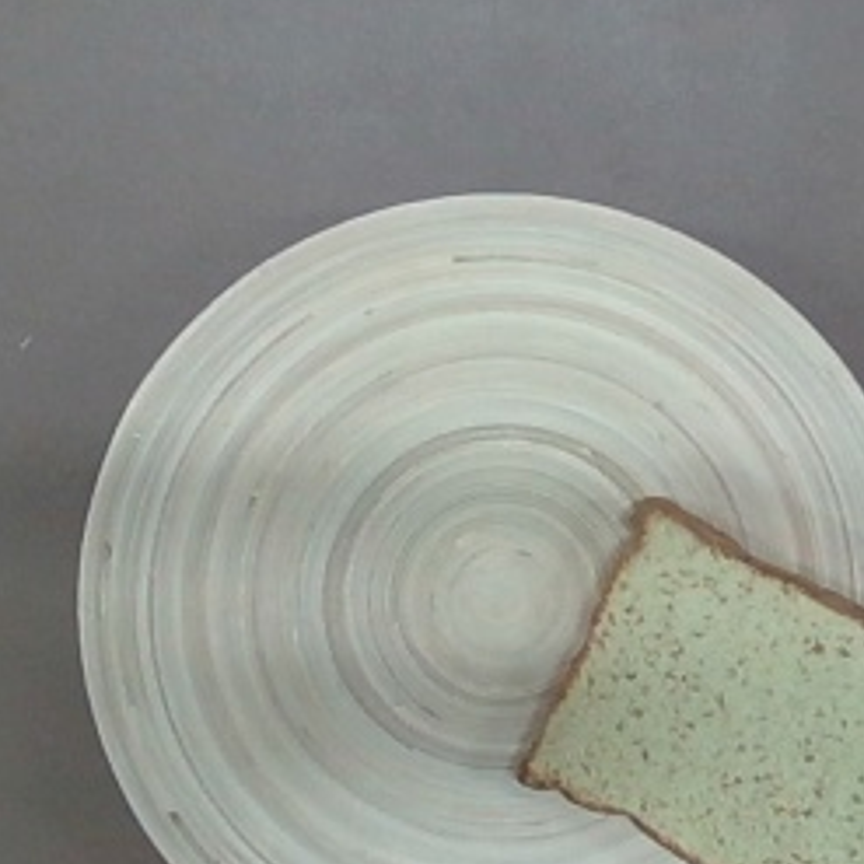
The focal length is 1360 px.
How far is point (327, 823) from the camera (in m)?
0.51
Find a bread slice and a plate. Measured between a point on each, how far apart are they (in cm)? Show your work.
Bread slice: at (736, 708), depth ≈ 47.8 cm
Plate: at (372, 480), depth ≈ 49.7 cm
Difference in the image plane ≈ 15.2 cm
Depth difference = 49.7 - 47.8 = 1.9 cm
Straight-line distance = √(difference in the image plane² + depth difference²) = √(15.2² + 1.9²) = 15.3 cm
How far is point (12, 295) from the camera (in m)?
0.49
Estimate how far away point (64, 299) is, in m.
0.49
